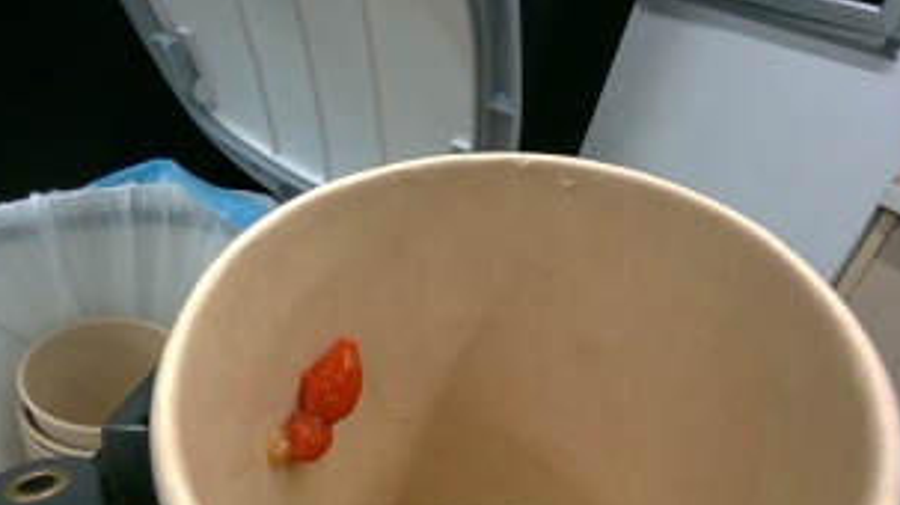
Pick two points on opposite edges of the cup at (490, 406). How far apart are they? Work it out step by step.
Real size ≈ 7.9 cm
Endpoints: (155, 404), (898, 410)
Size in pixels = √((898 − 155)² + (410 − 404)²) = 743 px
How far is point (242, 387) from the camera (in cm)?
8.7
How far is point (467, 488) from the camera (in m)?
0.16
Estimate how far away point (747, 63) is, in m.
1.31
